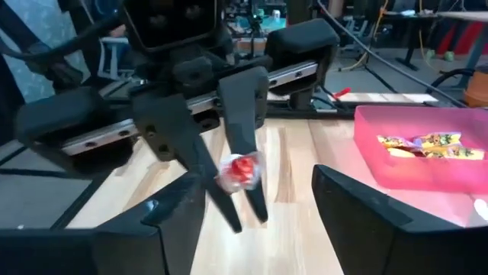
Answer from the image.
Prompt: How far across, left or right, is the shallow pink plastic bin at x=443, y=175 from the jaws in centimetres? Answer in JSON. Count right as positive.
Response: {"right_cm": 28.7}

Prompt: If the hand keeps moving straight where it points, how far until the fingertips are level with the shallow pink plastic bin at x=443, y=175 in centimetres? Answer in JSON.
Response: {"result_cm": 22.5}

